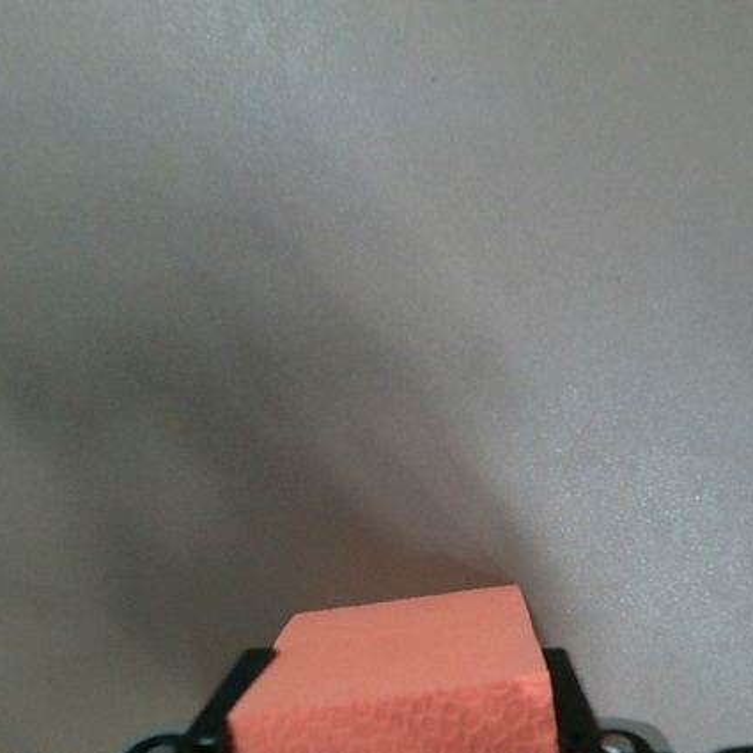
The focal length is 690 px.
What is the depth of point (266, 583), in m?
0.174
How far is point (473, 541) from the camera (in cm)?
17.5
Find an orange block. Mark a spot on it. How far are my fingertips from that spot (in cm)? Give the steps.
Where the fingertips would meet: pixel (407, 677), depth ≈ 16.4 cm
Orange block: pixel (395, 727), depth ≈ 11.5 cm
Ahead = object depth - fingertip depth = 11.5 - 16.4 = -4.9 cm
Right of the fingertips ≈ 0.1 cm
Down from the fingertips ≈ -0.9 cm
Straight-line distance = √(ahead² + right² + down²) = √((-4.9)² + 0.1² + (-0.9)²) = 5.0 cm
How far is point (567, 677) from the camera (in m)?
0.139
